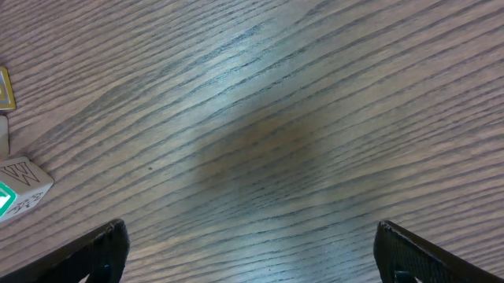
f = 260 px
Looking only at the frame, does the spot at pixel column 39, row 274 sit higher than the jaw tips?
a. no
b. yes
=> a. no
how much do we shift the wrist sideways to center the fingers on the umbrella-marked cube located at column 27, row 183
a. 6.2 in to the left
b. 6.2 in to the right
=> a. 6.2 in to the left
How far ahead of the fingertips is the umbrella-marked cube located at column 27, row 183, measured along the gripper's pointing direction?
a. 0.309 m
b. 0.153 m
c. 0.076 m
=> c. 0.076 m
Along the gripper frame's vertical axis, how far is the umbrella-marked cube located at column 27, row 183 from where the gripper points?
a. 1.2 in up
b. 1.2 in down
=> b. 1.2 in down
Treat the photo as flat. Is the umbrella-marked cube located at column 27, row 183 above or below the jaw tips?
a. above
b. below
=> a. above
